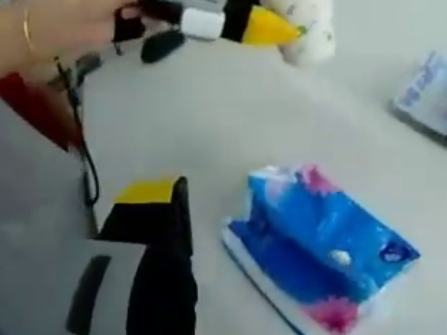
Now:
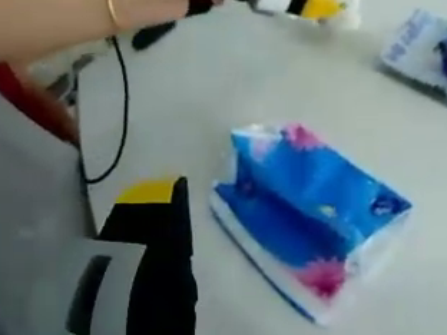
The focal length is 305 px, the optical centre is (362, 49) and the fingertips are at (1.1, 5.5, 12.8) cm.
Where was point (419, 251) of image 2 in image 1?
[426, 295]
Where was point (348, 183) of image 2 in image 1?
[360, 229]
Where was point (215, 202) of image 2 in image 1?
[228, 237]
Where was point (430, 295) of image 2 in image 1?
out of view
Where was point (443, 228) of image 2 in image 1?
out of view
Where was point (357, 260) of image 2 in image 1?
[368, 304]
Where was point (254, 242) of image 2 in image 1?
[267, 279]
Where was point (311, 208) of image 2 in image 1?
[326, 253]
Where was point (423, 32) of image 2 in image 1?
[437, 77]
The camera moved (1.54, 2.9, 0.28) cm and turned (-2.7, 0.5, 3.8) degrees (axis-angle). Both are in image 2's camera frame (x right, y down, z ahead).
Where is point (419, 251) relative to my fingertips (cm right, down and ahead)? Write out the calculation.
Same point in image 1: (426, 295)
Lens distortion: too large to triangulate
Depth ≈ 16.0 cm
Right of the camera ≈ 3.6 cm
Down from the camera ≈ 12.8 cm
Offset = (right, down, depth) − fingertips = (3.6, 12.8, 16.0) − (1.1, 5.5, 12.8) = (2.5, 7.3, 3.2) cm
Between the fingers? no
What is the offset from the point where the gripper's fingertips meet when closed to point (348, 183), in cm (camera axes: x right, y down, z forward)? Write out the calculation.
Same point in image 1: (360, 229)
Lens distortion: too large to triangulate
Depth ≈ 20.0 cm
Right of the camera ≈ -1.0 cm
Down from the camera ≈ 9.5 cm
Offset = (right, down, depth) − fingertips = (-1.0, 9.5, 20.0) − (1.1, 5.5, 12.8) = (-2.1, 4.0, 7.2) cm
Between the fingers? no
